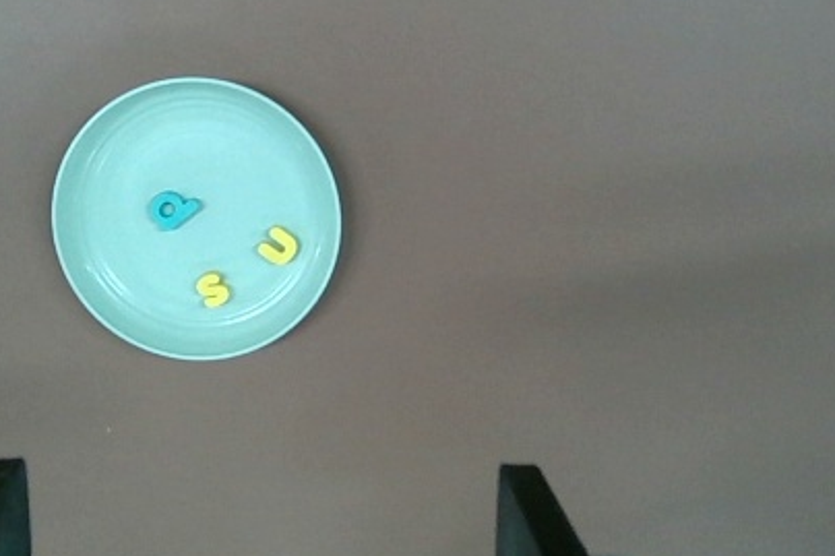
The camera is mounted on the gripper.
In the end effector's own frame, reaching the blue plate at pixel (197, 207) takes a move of 0.074m to the left, 0.002m up and 0.404m forward.
